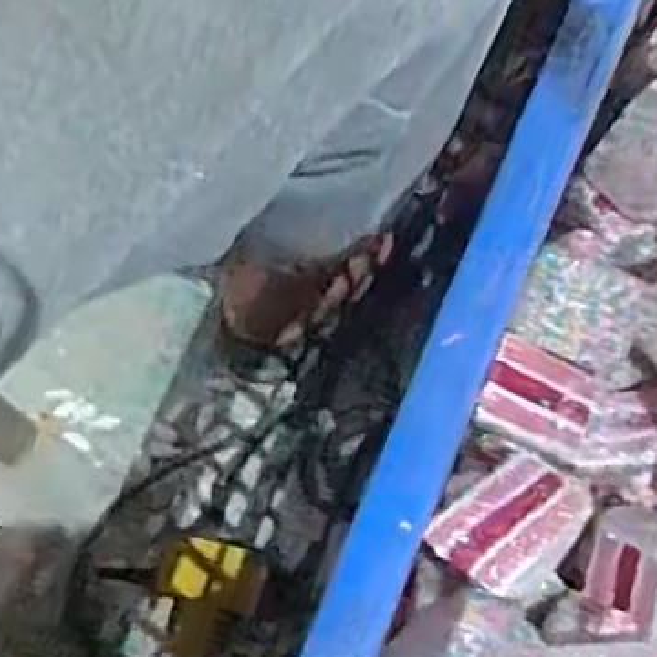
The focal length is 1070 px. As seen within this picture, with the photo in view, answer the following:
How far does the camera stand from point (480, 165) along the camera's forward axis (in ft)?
2.732

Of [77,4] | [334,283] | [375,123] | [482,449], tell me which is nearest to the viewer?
[77,4]

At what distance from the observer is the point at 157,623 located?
0.774 metres

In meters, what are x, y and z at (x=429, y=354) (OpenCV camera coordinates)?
(0.038, 0.010, 0.403)

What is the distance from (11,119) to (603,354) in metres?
0.331

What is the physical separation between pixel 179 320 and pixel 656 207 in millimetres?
396

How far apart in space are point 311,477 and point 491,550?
0.324m

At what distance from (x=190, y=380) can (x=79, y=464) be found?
0.107 meters

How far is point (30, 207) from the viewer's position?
39.7 cm

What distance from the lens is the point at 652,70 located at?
1.963 feet

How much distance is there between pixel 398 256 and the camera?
2.696 ft

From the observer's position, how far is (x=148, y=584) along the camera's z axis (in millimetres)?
769

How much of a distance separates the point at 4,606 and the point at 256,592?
0.187m

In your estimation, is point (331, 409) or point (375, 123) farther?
point (331, 409)

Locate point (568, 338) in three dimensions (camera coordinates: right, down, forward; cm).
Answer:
(12.7, 0.6, 56.4)

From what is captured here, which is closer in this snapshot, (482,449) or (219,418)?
(482,449)

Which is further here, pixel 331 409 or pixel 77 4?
pixel 331 409

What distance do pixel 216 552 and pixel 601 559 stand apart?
0.974ft

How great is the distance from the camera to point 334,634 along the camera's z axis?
373mm

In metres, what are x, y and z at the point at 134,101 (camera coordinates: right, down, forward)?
(-0.067, -0.078, 0.378)

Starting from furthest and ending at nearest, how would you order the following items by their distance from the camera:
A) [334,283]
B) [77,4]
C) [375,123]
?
[334,283] → [375,123] → [77,4]

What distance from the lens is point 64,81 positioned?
1.238 ft

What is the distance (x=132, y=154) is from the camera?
38.8 centimetres
